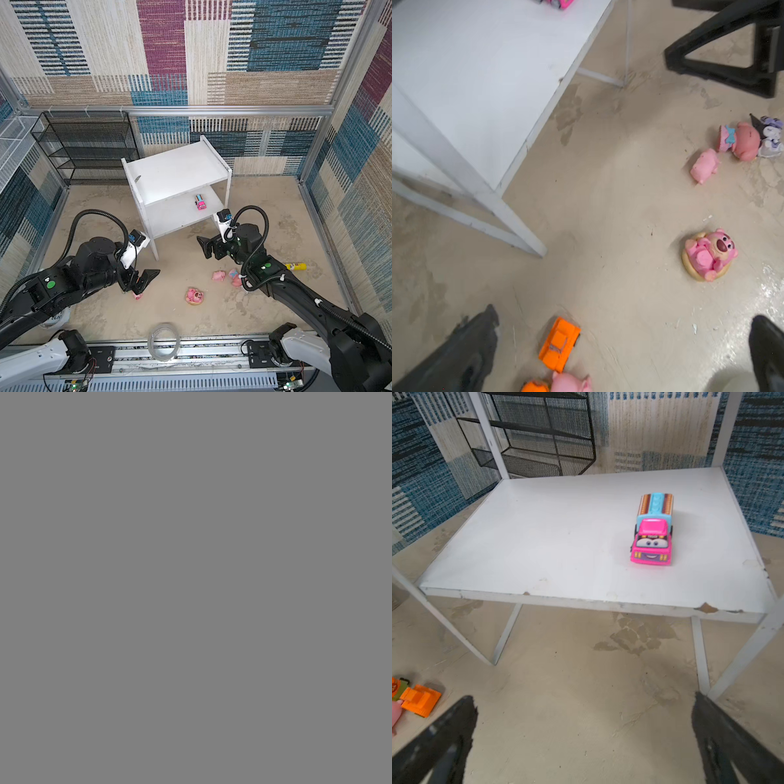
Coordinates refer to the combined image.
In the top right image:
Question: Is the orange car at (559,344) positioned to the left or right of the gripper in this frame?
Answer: Left, I think.

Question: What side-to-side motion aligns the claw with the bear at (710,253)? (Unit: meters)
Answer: About 0.10 m to the right, I think.

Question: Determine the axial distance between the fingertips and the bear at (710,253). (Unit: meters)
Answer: 0.17 m or so.

